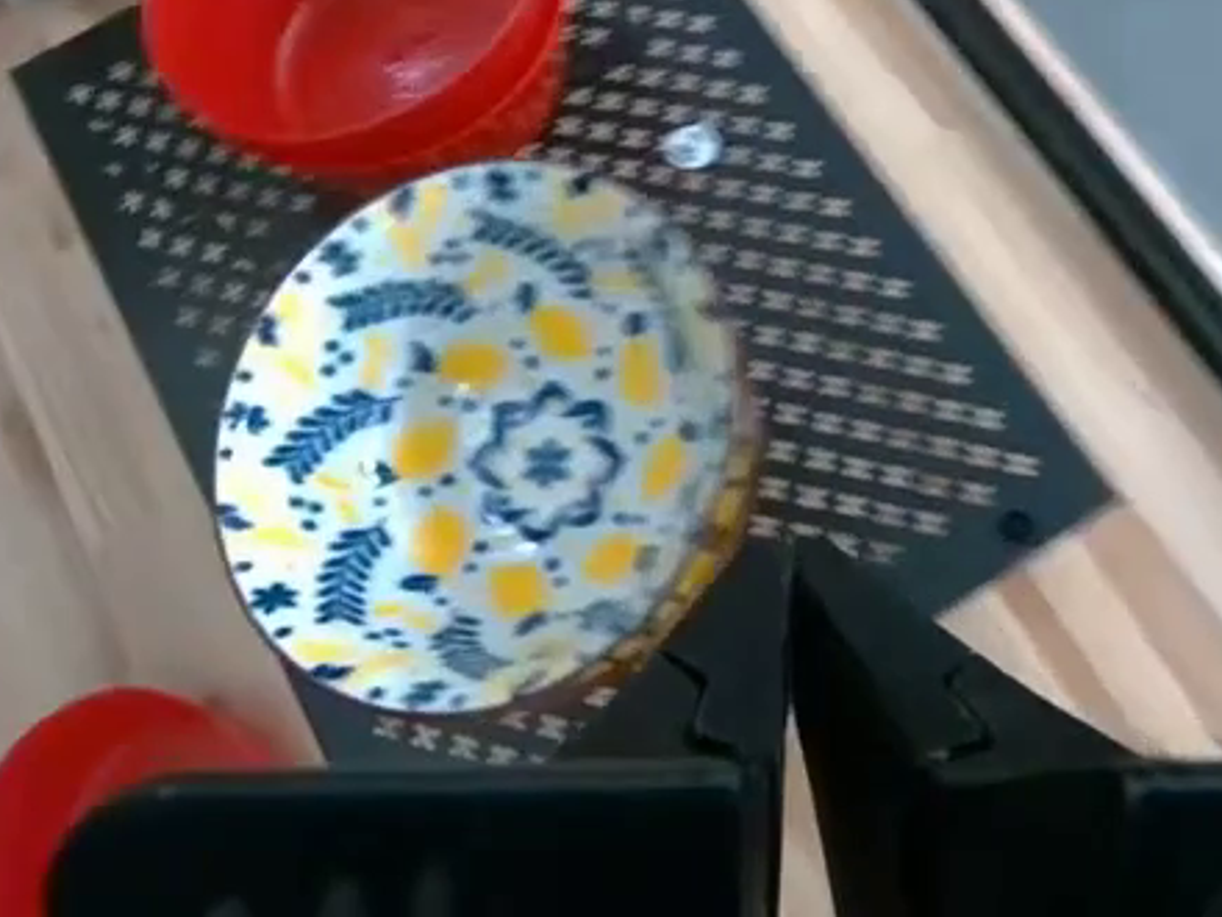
Could you tell me whether the top floral bowl at column 479, row 434 would fit into a gap 5 centimetres wide?
A. No B. Yes
A.
Tell me the distance between the red bowl at column 342, row 51 and the top floral bowl at column 479, row 434.
A. 15.0 centimetres B. 9.7 centimetres
A.
what depth is the top floral bowl at column 479, row 434 at
A. 10.6 centimetres B. 50.8 centimetres C. 23.2 centimetres
C.
